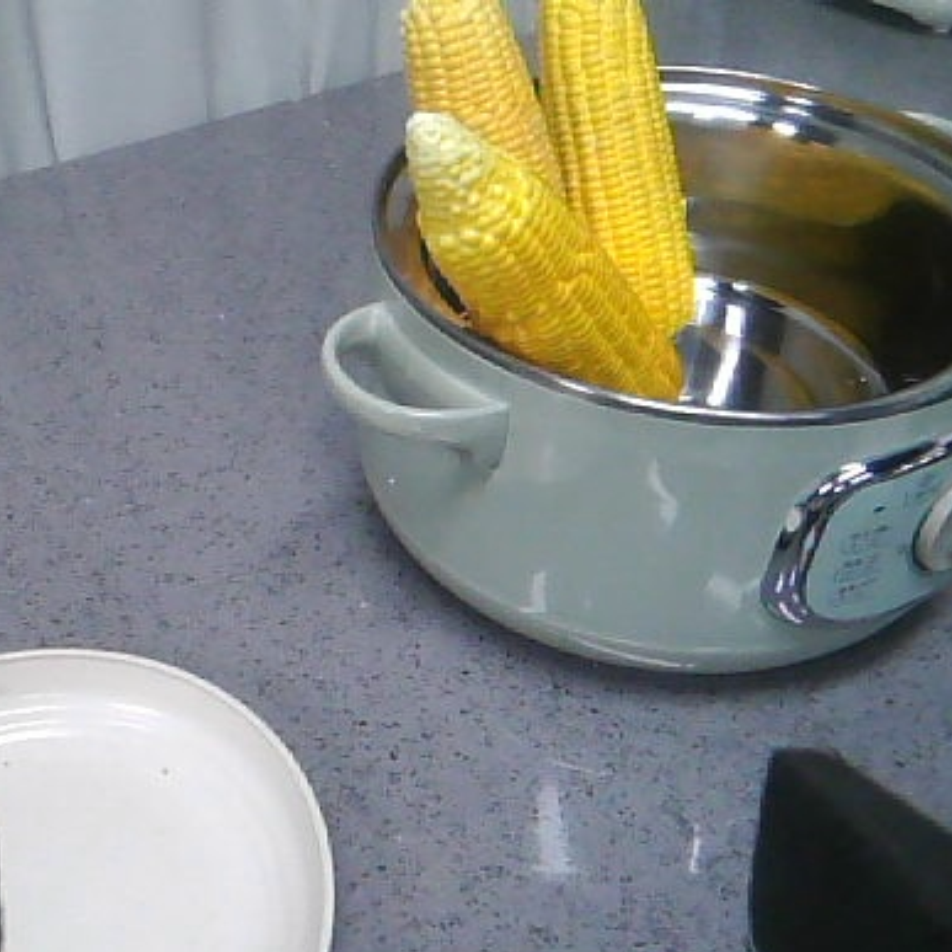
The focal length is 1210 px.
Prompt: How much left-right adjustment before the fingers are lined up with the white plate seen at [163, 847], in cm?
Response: Left: 6.7 cm

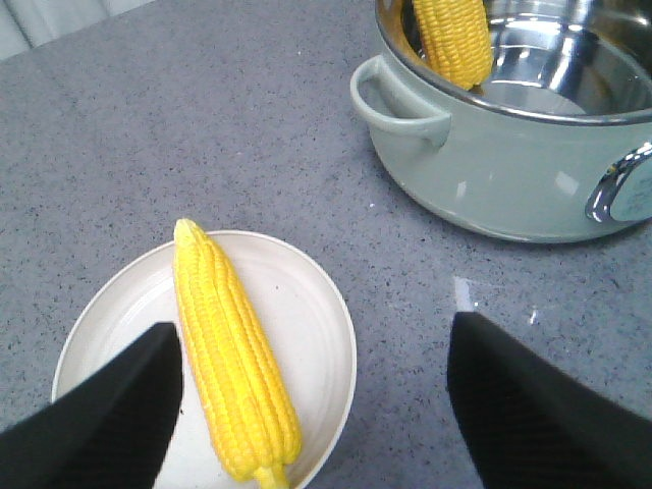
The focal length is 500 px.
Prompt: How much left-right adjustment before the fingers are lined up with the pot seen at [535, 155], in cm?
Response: Right: 12.8 cm

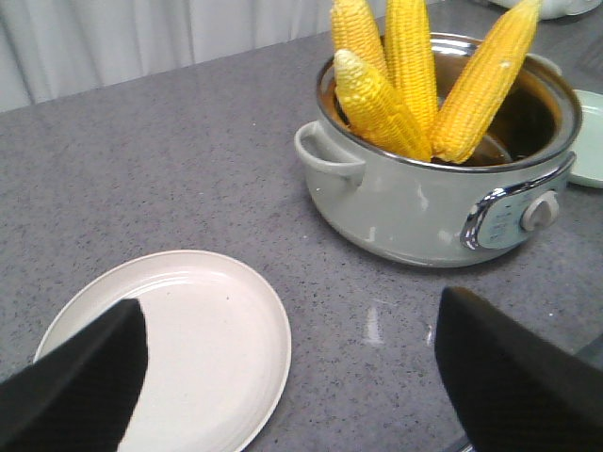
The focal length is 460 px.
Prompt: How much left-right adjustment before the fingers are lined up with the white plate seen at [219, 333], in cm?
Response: Left: 5.9 cm

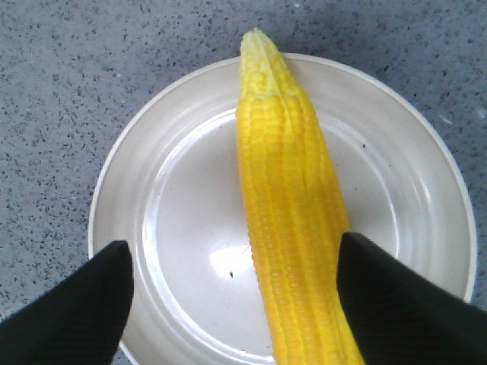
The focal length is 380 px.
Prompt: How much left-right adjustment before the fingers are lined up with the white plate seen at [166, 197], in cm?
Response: Left: 4.0 cm

